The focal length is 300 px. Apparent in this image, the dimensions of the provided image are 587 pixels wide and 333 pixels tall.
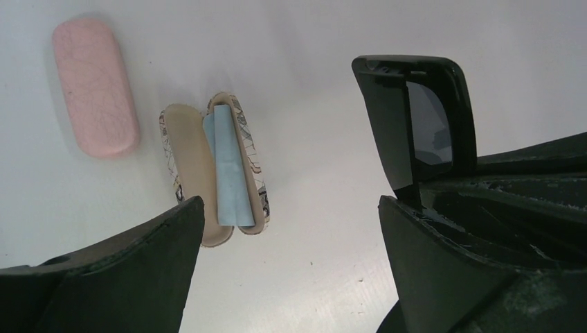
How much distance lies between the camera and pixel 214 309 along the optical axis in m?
0.340

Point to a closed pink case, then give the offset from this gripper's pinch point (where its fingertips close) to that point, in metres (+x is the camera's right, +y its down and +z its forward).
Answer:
(95, 87), offset (-0.211, -0.105, 0.166)

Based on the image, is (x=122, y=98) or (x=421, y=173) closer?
(x=421, y=173)

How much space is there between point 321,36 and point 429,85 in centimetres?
32.0

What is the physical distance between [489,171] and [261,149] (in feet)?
0.901

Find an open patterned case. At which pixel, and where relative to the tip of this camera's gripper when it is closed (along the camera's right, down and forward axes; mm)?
(186, 166), offset (-112, -20, 163)

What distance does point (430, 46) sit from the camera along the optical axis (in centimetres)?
40.0

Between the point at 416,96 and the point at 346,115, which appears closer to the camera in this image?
the point at 416,96

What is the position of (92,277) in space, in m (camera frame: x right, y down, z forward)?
(-0.046, 0.025, 0.067)

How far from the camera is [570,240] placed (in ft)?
0.301

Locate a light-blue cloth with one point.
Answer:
(225, 171)

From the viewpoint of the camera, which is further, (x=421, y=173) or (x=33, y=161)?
(x=33, y=161)

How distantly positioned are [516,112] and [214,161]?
1.328 ft

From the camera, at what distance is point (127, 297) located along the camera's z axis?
0.268 feet

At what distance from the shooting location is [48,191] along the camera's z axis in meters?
0.334

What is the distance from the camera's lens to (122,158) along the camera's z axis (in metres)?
0.346

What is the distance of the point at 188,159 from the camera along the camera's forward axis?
0.317m

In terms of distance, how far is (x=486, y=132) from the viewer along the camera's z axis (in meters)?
0.397

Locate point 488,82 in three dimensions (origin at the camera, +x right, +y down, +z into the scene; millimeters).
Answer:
(262, -118, 404)

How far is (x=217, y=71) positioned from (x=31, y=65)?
0.701ft
